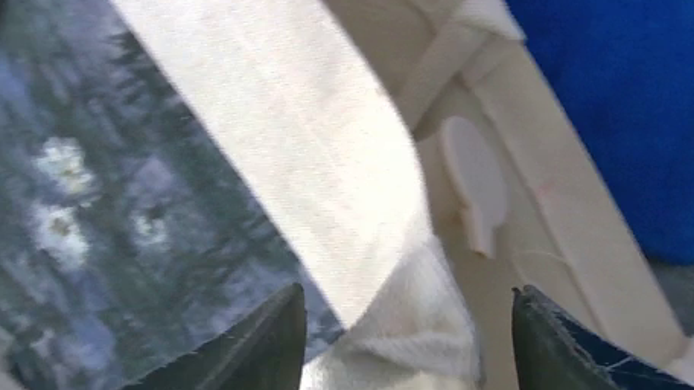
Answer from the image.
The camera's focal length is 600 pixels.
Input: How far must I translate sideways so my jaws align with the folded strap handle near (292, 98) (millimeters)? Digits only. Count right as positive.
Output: -29
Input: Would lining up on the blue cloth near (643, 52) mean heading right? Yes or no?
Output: Yes.
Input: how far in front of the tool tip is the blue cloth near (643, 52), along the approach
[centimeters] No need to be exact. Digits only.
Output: 15
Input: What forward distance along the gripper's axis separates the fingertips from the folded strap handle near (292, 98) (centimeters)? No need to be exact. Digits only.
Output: 4
